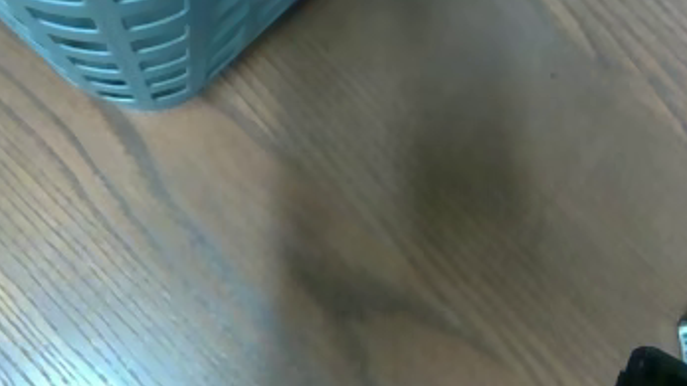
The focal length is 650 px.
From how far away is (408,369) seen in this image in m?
0.338

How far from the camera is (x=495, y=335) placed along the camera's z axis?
0.350m

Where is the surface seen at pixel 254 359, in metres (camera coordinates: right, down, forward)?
(-0.045, 0.083, 0.326)

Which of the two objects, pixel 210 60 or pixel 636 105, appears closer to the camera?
pixel 210 60

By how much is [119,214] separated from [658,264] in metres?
0.299

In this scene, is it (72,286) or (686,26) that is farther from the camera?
(686,26)

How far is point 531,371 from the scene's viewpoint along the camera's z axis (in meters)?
0.349

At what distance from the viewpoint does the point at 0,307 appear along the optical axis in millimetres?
310

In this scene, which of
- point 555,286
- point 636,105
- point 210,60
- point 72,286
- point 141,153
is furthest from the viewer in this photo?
point 636,105

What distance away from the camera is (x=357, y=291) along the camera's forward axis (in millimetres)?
342

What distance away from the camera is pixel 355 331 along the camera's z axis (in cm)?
33.7

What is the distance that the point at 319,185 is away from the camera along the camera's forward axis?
35.2 cm

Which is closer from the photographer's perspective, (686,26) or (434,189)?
(434,189)

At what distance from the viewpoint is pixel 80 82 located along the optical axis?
0.306 m

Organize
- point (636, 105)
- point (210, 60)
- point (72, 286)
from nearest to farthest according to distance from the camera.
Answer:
point (210, 60) → point (72, 286) → point (636, 105)

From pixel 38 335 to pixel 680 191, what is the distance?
0.363m

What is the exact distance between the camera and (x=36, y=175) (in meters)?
0.327

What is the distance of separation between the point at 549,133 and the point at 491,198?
56 mm

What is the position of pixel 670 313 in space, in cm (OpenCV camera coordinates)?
(18.0, 6.6, 36.9)

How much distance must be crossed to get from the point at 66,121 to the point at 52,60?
6.2 centimetres

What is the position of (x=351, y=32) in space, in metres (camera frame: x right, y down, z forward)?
(0.004, -0.095, 0.376)

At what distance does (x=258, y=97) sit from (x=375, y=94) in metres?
0.067

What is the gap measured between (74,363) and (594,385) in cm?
26.8
